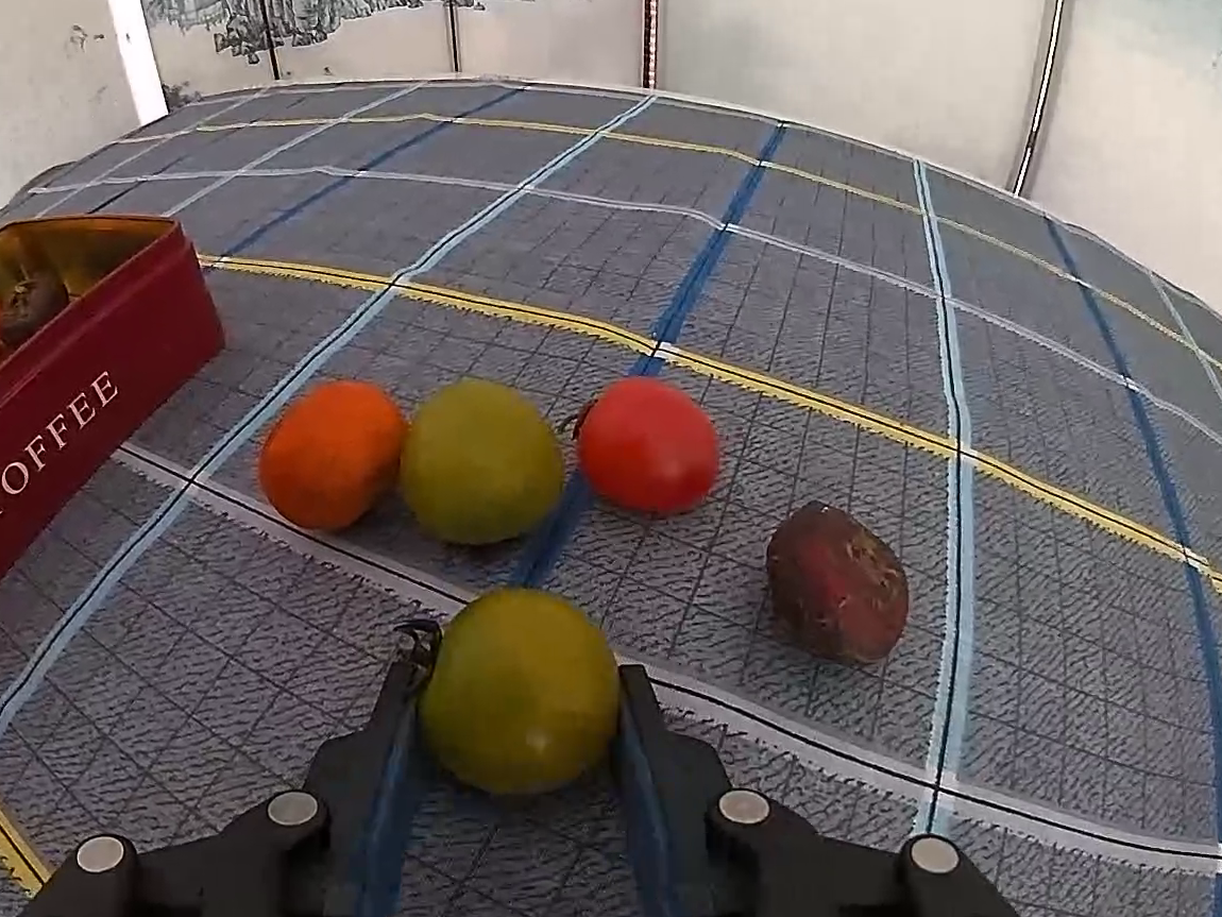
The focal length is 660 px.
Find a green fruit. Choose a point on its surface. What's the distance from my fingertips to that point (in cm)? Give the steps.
Where the fingertips would meet: pixel (522, 698), depth ≈ 12.9 cm
Green fruit: pixel (519, 699), depth ≈ 10.0 cm
Forward = object depth − fingertip depth = 10.0 − 12.9 = -2.9 cm
Right of the fingertips ≈ -0.1 cm
Down from the fingertips ≈ -0.8 cm
Total distance = √(forward² + right² + down²) = √((-2.9)² + (-0.1)² + (-0.8)²) = 3.0 cm
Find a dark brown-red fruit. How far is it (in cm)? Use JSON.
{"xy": [837, 584], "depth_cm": 11.6}
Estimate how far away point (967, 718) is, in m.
0.117
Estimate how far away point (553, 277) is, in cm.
23.3
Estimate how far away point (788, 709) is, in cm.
12.4
